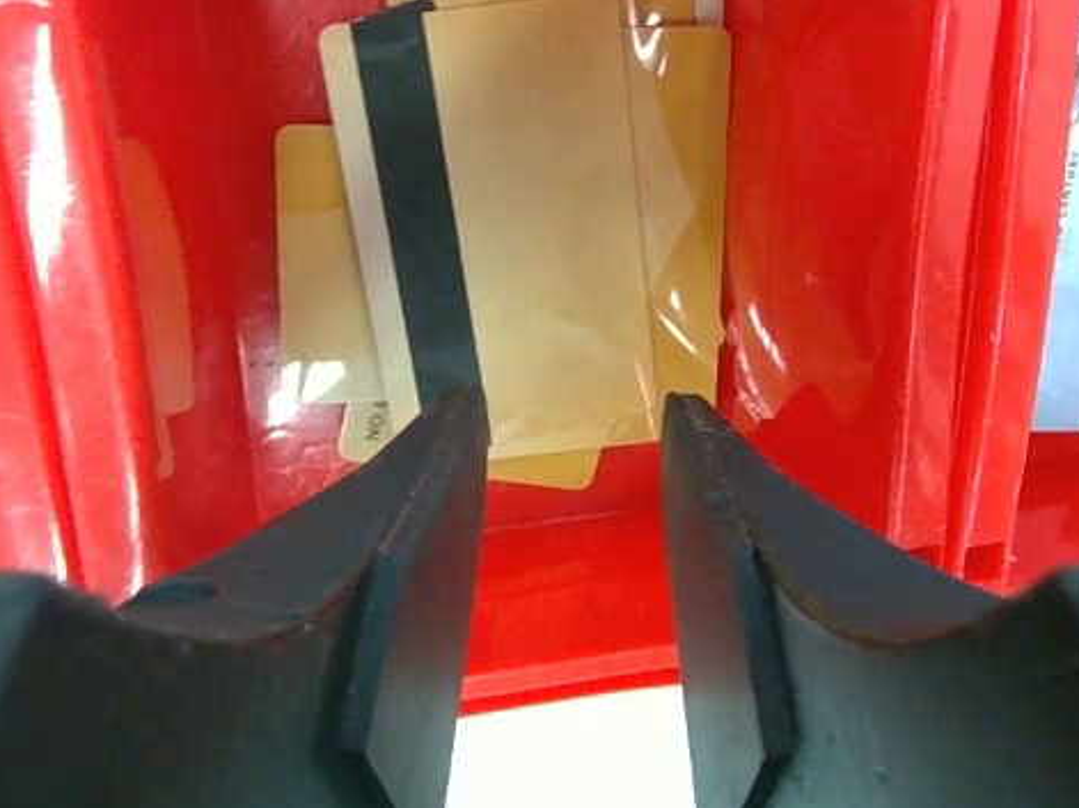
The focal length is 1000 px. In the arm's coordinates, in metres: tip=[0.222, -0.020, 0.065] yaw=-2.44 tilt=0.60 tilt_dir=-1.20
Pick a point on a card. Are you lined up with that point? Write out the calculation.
Card: at (479, 113)
Spot straight below the gripper: (517, 306)
Offset right in the image ≈ -0.007 m
Offset up in the image ≈ 0.037 m
Image right, in the arm's axes = (cos(yaw), sin(yaw)) = (cos(-2.44), sin(-2.44)) = (-0.764, -0.645)
Image up, in the arm's axes = (-sin(yaw), cos(yaw)) = (0.645, -0.764)
Move = offset right × image right + offset up × image up = -0.007 × (-0.764, -0.645) + 0.037 × (0.645, -0.764) = (0.029, -0.024) m
Target = tip + move = (0.222, -0.020) + (0.029, -0.024) = (0.251, -0.044) m
Distance to move = √(0.029² + (-0.024)²) = 0.038 m
Lined up (within 0.02 m)? 0.038 ≥ 0.02, so no
